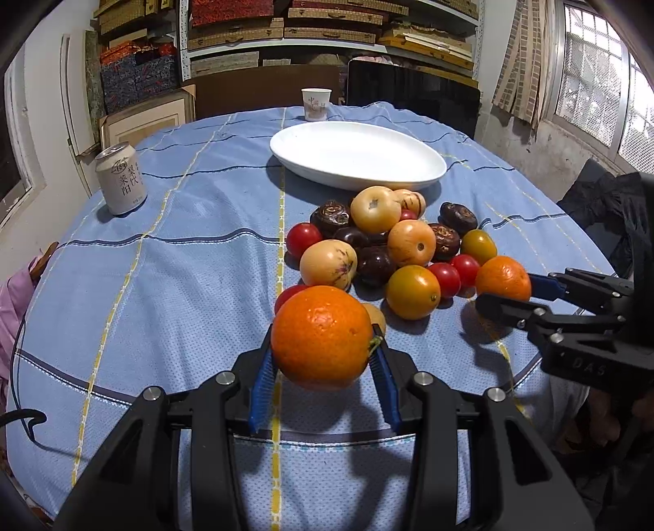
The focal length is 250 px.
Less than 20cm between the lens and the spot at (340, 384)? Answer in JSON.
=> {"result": true}
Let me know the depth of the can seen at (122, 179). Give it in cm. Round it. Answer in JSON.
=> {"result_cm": 23}
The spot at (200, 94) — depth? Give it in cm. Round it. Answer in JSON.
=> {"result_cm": 102}
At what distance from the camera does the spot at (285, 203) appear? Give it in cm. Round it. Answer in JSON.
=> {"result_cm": 27}
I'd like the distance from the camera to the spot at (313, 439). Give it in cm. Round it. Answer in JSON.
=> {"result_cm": 11}
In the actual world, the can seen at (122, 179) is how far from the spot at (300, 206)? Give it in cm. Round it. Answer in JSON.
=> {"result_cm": 24}
